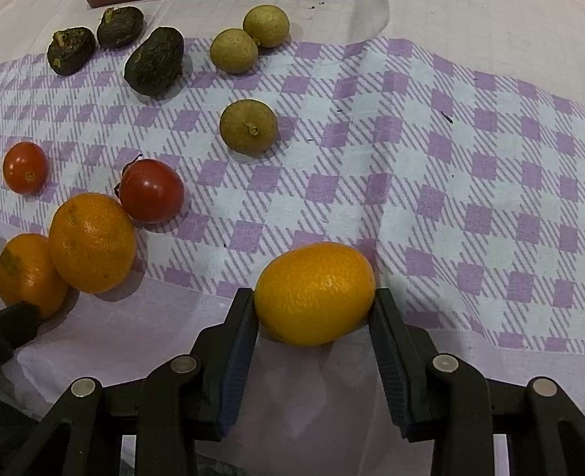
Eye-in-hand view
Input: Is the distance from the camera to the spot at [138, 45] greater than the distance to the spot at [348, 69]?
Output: Yes
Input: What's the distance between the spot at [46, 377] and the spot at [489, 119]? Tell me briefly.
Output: approx 26.0 centimetres
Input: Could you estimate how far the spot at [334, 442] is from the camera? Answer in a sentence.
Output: That's 11.5 centimetres.
